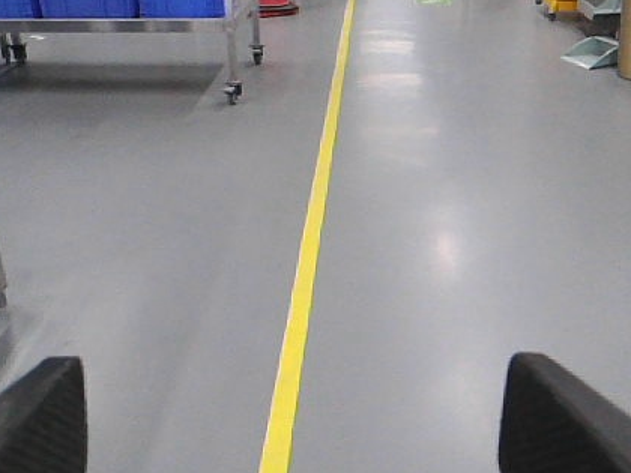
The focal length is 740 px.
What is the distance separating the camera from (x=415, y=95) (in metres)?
3.622

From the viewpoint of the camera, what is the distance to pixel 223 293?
207.1 cm

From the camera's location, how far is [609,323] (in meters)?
1.946

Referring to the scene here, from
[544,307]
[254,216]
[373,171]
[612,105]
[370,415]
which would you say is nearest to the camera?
[370,415]

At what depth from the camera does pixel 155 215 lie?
250.2cm

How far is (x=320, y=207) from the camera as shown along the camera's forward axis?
8.365ft

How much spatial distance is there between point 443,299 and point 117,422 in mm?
923

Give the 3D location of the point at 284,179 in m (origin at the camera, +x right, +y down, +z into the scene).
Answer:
(-0.116, -0.213, 2.766)

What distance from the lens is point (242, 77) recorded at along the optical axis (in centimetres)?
393.5

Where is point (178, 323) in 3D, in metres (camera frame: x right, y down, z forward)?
(-0.363, 0.231, 1.948)

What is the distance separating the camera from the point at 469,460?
1.526 meters

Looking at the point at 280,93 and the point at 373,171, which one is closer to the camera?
the point at 373,171

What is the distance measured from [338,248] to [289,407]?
0.739 m

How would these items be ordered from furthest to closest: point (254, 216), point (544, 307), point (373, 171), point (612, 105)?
point (612, 105), point (373, 171), point (254, 216), point (544, 307)

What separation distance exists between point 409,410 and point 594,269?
0.855 metres

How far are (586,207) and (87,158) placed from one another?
1894 mm

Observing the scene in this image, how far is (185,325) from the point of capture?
6.369 feet

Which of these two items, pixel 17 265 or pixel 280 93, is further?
pixel 280 93

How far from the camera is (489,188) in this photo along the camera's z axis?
8.773ft

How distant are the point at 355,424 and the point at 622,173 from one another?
1696mm

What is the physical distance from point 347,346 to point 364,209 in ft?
2.546

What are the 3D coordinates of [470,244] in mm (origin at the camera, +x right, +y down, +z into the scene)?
(484, 24, 2324)

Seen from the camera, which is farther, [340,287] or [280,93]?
[280,93]
